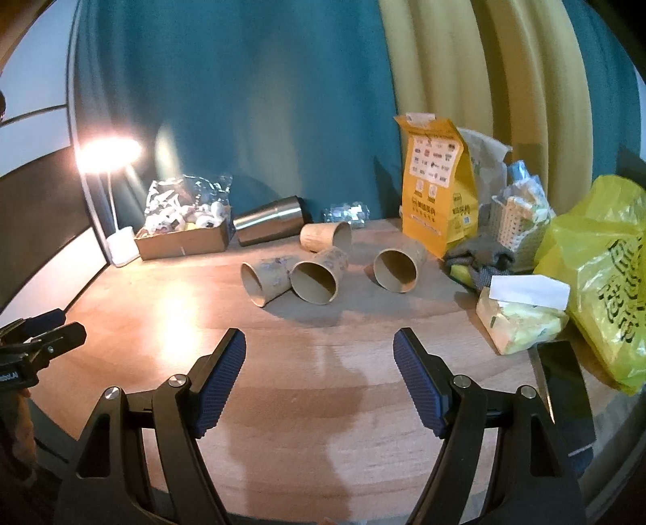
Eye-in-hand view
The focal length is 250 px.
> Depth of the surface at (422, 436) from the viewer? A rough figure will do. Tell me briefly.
The surface at (422, 436) has a depth from the camera of 18 centimetres.
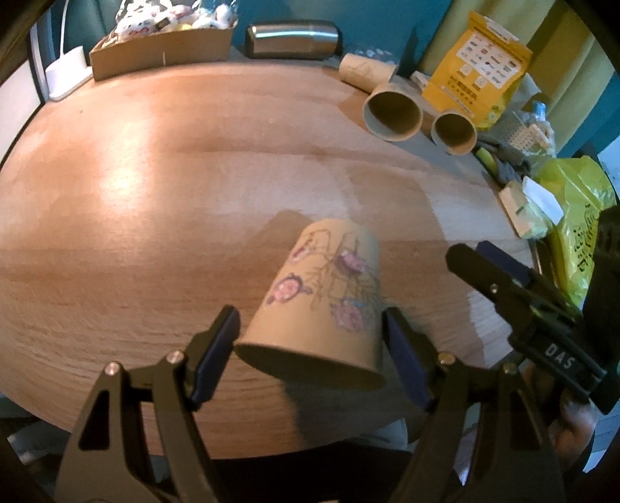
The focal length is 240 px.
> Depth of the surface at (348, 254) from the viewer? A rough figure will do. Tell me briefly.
The surface at (348, 254) has a depth from the camera of 12 centimetres.
